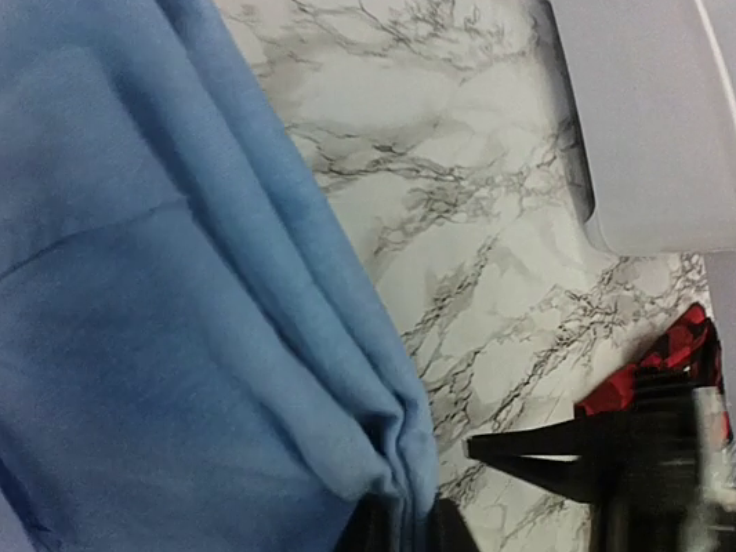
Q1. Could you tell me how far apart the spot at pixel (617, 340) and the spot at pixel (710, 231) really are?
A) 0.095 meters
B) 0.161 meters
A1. B) 0.161 meters

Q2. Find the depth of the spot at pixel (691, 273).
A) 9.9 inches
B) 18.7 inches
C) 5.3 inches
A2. B) 18.7 inches

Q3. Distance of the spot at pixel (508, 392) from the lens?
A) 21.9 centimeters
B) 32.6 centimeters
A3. B) 32.6 centimeters

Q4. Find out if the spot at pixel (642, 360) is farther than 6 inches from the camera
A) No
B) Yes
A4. B) Yes

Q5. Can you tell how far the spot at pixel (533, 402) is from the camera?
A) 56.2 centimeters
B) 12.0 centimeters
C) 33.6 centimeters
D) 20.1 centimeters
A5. C) 33.6 centimeters

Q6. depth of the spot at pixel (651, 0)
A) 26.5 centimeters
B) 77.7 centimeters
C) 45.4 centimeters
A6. A) 26.5 centimeters

